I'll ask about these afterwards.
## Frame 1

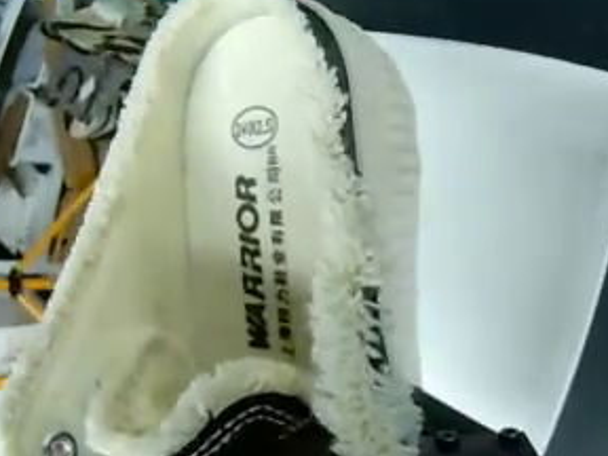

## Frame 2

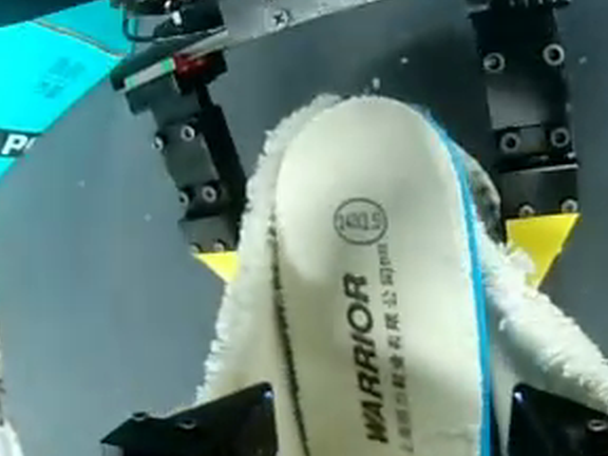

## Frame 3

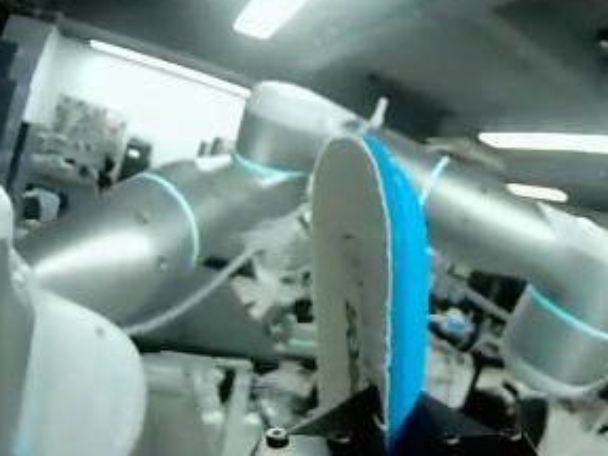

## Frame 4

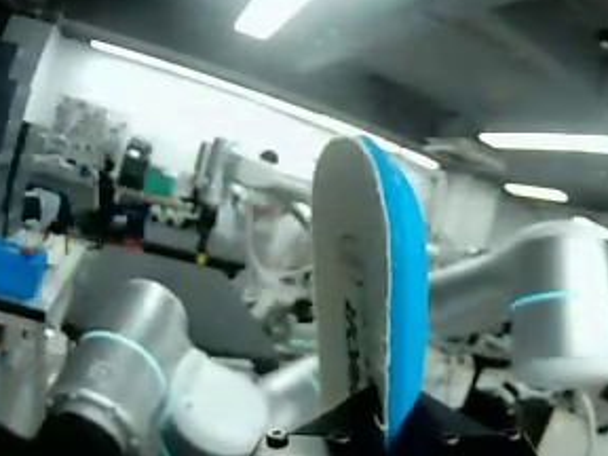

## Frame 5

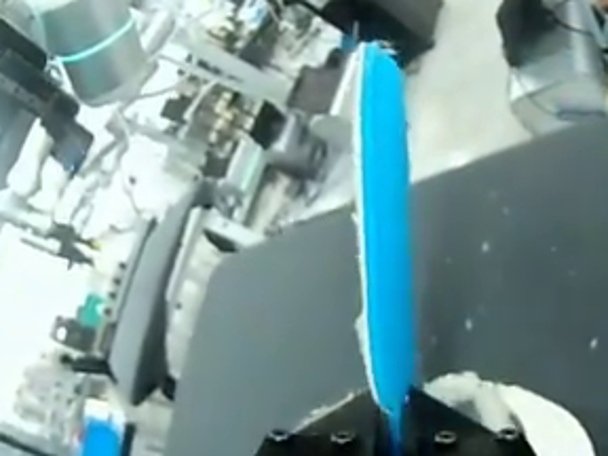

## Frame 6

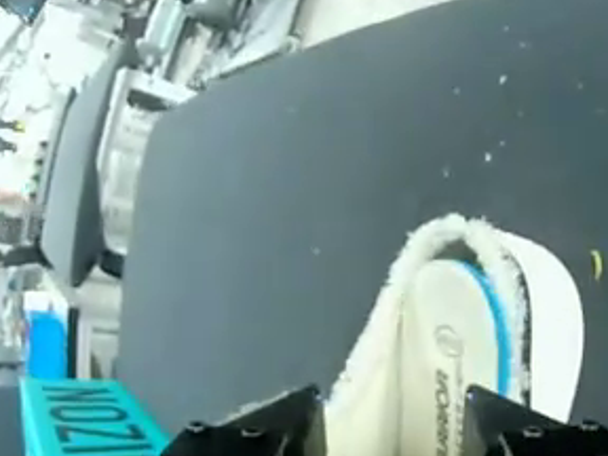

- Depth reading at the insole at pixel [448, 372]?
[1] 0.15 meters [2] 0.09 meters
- 1
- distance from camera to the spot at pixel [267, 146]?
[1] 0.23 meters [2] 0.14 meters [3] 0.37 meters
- 3
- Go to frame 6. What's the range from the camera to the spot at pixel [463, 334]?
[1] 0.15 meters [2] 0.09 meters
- 1
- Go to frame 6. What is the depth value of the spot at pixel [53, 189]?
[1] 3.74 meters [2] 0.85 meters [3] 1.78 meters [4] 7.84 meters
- 3
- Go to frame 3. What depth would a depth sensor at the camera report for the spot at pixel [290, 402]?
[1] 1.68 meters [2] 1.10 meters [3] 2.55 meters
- 3
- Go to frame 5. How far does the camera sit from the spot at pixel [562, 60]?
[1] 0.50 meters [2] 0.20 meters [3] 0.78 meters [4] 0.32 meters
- 3
